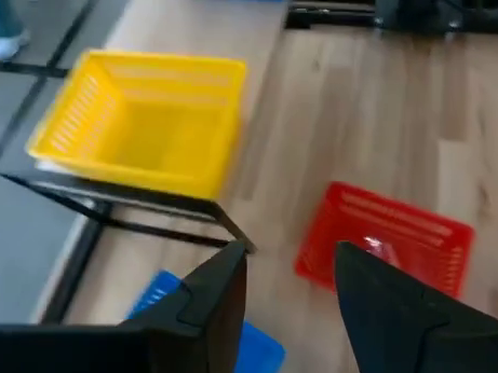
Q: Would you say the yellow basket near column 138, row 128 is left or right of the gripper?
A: Left
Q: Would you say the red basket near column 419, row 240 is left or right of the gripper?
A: Right
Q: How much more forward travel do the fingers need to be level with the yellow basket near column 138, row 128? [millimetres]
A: ~241 millimetres
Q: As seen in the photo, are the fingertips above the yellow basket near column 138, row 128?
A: No
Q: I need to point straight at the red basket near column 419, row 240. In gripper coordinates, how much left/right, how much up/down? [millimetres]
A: Right 167 millimetres, then down 129 millimetres
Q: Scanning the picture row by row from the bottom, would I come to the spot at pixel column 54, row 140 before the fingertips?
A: No
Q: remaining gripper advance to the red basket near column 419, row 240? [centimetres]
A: ~27 centimetres
